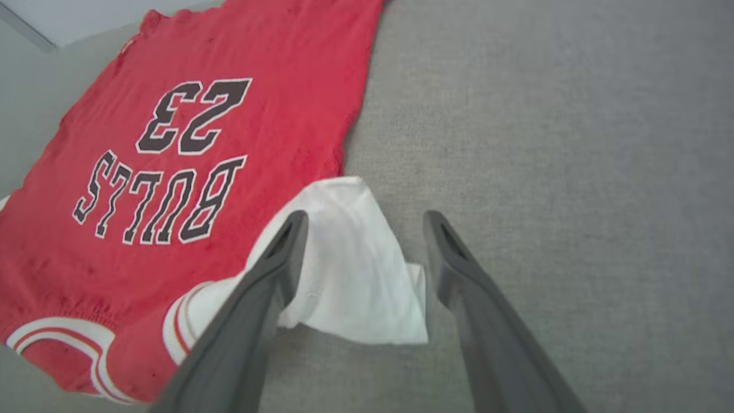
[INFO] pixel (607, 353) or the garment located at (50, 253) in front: pixel (607, 353)
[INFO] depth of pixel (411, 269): 154 millimeters
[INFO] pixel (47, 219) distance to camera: 243 millimeters
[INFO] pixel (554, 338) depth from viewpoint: 140 millimeters
